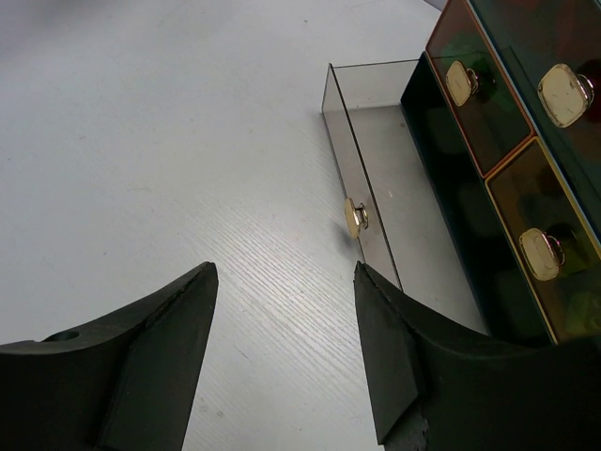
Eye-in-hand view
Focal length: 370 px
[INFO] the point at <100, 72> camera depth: 17.5 inches.
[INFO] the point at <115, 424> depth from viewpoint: 2.8 inches.
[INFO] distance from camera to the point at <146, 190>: 15.5 inches.
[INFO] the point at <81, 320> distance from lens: 13.3 inches.
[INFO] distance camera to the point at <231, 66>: 18.4 inches.
